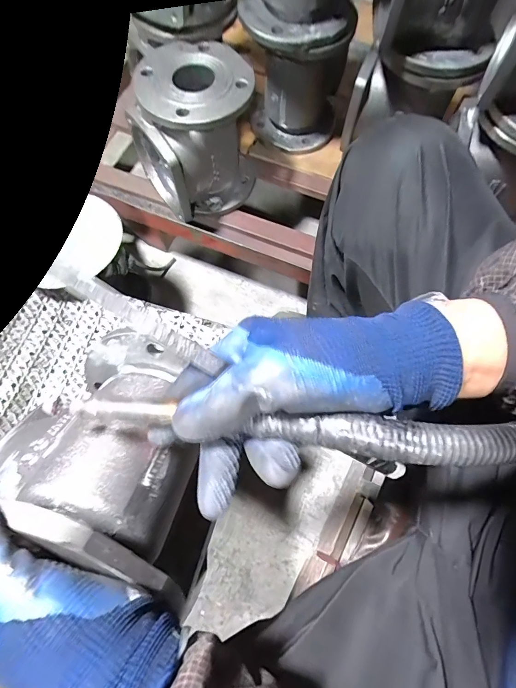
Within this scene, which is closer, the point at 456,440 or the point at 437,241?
the point at 456,440

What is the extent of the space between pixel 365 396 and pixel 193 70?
562 millimetres

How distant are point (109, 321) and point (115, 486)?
321mm

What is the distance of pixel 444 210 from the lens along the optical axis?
0.985 feet

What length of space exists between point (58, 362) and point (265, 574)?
46.1cm

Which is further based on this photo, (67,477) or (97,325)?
(97,325)

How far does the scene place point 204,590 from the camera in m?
0.580

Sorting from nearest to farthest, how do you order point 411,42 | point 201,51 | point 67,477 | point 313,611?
point 67,477 → point 313,611 → point 411,42 → point 201,51

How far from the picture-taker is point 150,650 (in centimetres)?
17.8

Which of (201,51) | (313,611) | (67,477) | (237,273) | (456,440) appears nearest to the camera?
(456,440)

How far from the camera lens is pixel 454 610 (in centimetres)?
25.0

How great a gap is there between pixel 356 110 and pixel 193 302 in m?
0.478

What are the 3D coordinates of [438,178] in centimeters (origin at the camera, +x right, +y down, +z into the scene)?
(14.9, -13.6, 29.7)

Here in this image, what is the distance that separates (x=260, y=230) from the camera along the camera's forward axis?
68.2cm

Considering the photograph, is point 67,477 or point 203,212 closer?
point 67,477

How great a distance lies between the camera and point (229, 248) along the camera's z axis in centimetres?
65.6

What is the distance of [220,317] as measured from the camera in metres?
0.759

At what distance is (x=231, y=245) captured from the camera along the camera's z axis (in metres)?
0.646

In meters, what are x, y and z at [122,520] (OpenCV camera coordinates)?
(-0.095, 0.123, 0.253)

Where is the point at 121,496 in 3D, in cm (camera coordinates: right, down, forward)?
(-9.8, 11.0, 26.0)

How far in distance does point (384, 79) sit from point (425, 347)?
0.618m

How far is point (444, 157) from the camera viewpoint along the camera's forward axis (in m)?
0.299

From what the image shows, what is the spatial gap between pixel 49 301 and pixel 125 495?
38.9cm
